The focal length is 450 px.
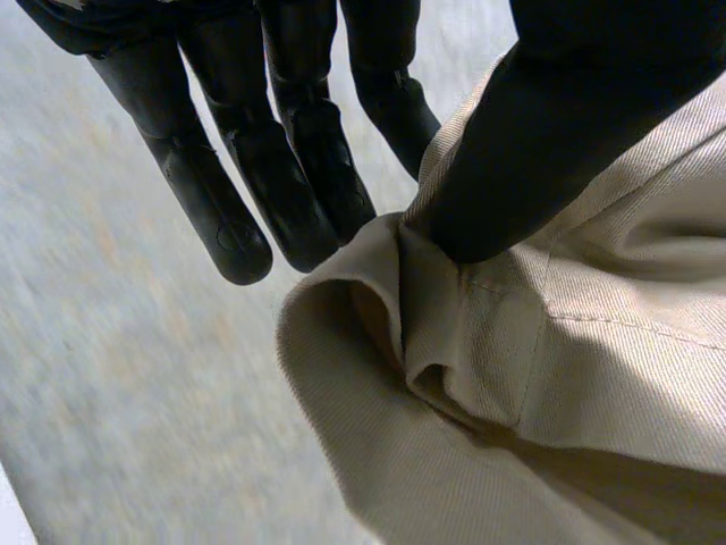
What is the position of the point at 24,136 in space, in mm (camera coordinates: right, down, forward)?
(-437, -180, 568)

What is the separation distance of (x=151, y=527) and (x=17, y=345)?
30.7cm

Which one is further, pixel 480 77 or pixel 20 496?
pixel 480 77

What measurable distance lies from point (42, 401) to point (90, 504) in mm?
155

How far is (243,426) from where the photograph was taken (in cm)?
65.7

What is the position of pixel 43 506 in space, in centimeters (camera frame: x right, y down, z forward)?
(-42.2, 30.4, 58.3)

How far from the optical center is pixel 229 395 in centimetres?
65.4

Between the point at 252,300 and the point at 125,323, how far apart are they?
17.3cm

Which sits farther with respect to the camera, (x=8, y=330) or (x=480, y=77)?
(x=480, y=77)

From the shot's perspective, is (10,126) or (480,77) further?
(480,77)

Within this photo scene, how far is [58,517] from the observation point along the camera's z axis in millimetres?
587

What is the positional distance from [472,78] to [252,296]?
1.784 feet

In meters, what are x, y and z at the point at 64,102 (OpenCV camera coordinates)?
(-0.391, -0.226, 0.575)

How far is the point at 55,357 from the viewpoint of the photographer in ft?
1.929

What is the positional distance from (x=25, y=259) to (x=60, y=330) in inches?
4.05

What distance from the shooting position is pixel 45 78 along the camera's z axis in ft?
1.865

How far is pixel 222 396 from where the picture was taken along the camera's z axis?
65.0cm

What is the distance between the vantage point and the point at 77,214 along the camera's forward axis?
0.587m

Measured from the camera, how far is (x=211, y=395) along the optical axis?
0.645 m

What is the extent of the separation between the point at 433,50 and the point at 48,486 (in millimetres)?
887

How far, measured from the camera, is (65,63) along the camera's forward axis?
1.874 feet
